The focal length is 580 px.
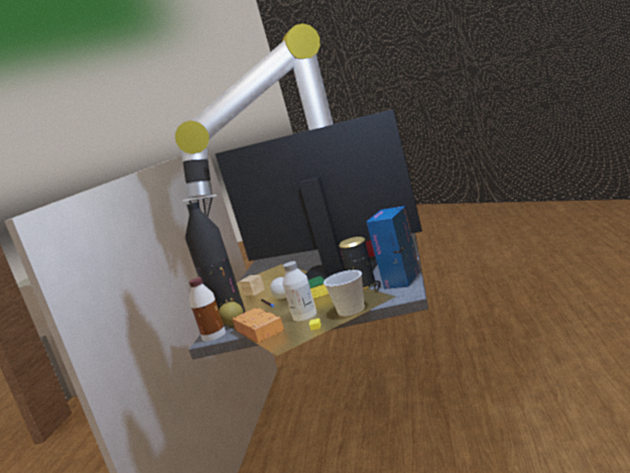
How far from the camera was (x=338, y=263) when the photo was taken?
1583mm

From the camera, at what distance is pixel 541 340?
2.506 m

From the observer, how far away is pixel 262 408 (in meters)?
2.630

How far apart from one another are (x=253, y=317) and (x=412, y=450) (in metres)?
1.000

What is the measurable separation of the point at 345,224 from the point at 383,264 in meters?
0.224

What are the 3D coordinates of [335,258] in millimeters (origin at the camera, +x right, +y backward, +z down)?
(56, -1582, 61)

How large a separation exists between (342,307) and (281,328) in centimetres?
14.8

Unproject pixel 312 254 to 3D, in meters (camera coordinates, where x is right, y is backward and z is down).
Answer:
(-0.006, -1.911, 0.060)

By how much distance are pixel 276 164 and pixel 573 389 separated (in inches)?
55.36

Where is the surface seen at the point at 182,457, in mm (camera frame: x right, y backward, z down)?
(-412, -1833, 691)

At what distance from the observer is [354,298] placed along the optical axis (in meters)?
1.291

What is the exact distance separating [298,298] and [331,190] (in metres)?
0.349

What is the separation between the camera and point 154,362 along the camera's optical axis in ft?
5.911

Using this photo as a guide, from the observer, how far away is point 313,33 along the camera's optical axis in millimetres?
1670

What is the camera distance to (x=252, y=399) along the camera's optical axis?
253.8cm

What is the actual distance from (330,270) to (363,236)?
5.31 inches

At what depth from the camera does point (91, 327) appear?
5.024 ft

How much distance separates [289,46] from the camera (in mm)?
1664
